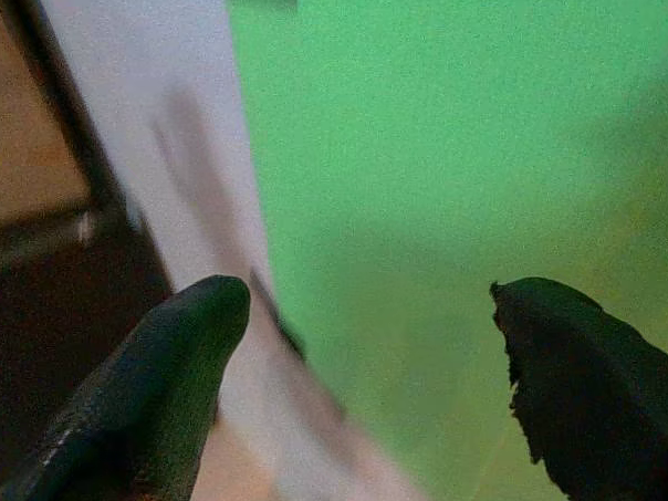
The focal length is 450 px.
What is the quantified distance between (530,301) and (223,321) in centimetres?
6.1

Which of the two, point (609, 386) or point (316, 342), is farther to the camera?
point (316, 342)

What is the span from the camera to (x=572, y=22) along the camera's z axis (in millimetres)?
97

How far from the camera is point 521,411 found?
92 millimetres

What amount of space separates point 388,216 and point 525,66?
2.97 inches

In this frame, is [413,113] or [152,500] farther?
[413,113]

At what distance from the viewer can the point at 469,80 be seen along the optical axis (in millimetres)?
122

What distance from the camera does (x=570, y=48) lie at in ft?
0.326

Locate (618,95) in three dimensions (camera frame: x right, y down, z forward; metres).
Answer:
(0.062, -0.034, 0.097)

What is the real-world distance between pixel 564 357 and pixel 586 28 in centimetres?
7.0

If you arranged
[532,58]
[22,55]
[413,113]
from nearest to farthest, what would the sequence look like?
1. [532,58]
2. [413,113]
3. [22,55]

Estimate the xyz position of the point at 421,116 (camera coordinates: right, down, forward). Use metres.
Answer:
(0.028, -0.042, 0.140)

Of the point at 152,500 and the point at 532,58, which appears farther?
the point at 532,58

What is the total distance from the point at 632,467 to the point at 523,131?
0.083 meters

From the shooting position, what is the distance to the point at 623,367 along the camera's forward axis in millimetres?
65

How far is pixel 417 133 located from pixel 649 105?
2.56 inches

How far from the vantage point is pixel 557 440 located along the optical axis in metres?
0.079

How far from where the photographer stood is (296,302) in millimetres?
288

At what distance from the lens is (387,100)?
148mm

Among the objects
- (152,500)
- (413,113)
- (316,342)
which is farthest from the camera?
(316,342)

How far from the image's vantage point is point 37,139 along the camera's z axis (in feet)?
1.747

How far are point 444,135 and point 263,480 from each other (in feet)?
2.882

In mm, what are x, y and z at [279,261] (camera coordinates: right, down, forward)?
(-34, 7, 279)
